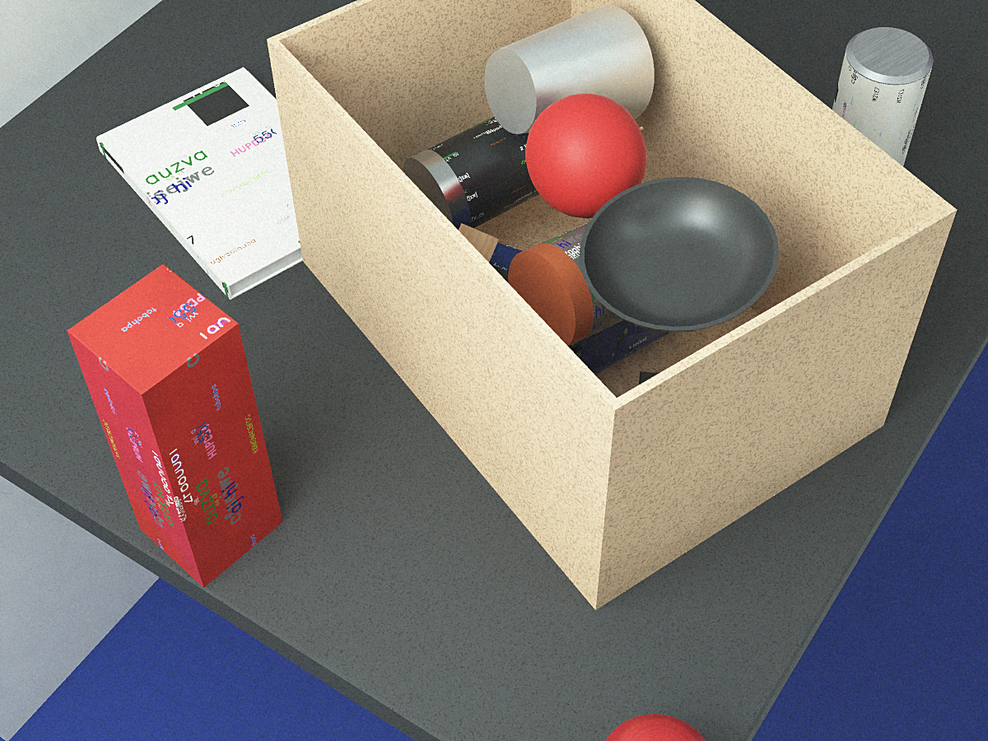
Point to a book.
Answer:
(216, 179)

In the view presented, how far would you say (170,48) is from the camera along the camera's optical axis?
4.334ft

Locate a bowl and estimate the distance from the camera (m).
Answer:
(678, 254), 0.941 m

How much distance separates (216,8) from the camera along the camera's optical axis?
1.355 meters

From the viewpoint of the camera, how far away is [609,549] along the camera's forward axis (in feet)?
2.996

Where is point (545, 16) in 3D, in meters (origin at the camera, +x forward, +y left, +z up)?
(1.128, -0.039, 0.272)

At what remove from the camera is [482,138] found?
1.062m

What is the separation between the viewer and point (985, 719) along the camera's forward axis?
1785 millimetres

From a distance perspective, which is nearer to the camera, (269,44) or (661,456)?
(661,456)

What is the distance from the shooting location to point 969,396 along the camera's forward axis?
208.8 centimetres

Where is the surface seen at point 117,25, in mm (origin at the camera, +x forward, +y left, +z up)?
(1377, 353, 324)

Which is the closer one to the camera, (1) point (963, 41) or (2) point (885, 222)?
(2) point (885, 222)

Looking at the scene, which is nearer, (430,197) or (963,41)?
(430,197)

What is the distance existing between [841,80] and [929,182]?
0.429ft

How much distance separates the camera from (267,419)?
1064 mm

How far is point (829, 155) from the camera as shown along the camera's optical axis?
95.3 centimetres

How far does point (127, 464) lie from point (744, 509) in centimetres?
41.1

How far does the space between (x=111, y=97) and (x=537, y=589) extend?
609 mm

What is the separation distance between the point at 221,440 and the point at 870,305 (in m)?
0.405
